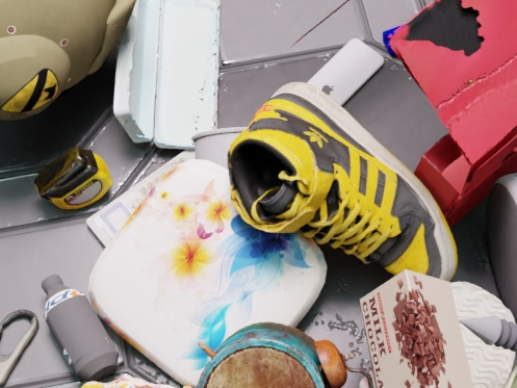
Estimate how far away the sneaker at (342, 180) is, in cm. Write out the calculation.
Edges: (261, 106), (448, 280)
Physical size across the line of sight ~ 22.9 cm
Size in the image = sqrt((448 - 261)**2 + (280 - 106)**2) = 255 px
Focal length ~ 950 px
Distance from the camera = focal length * physical size / size in the image = 950 * 22.9 / 255 = 85.3 cm
